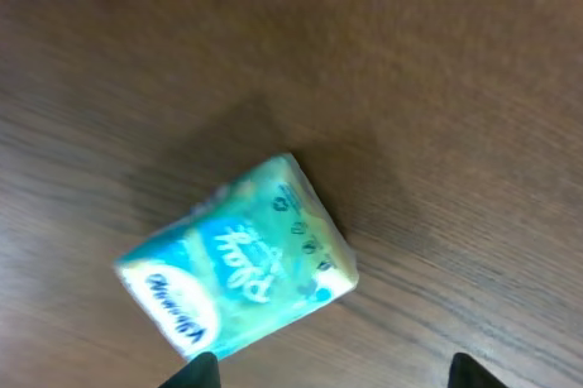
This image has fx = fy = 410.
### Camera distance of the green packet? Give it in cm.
13.6

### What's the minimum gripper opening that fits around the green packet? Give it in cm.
5.0

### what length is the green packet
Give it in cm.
7.3

